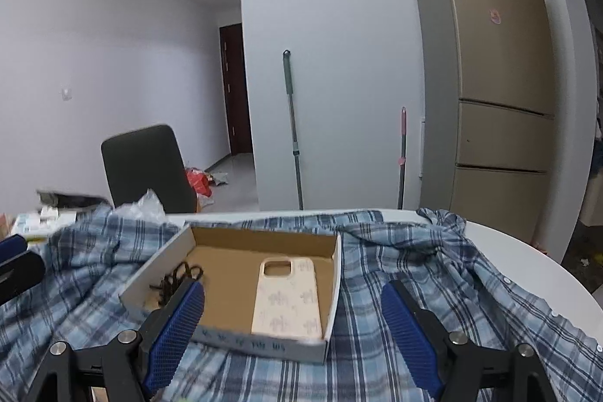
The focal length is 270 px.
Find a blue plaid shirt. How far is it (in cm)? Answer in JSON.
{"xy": [77, 307], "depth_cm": 27.4}
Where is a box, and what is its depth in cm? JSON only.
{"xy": [229, 256], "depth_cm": 39.5}
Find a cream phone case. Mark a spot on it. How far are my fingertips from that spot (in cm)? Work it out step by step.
Where the fingertips would meet: at (292, 284), depth ~ 12.9 cm
Cream phone case: at (287, 311), depth ~ 27.7 cm
Ahead = object depth - fingertip depth = 27.7 - 12.9 = 14.8 cm
Right of the fingertips ~ -0.4 cm
Down from the fingertips ~ 7.3 cm
Total distance = sqrt(ahead**2 + right**2 + down**2) = sqrt(14.8**2 + (-0.4)**2 + 7.3**2) = 16.5 cm
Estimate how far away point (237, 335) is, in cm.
22.3
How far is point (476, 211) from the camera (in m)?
0.902
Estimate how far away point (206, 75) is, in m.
3.296
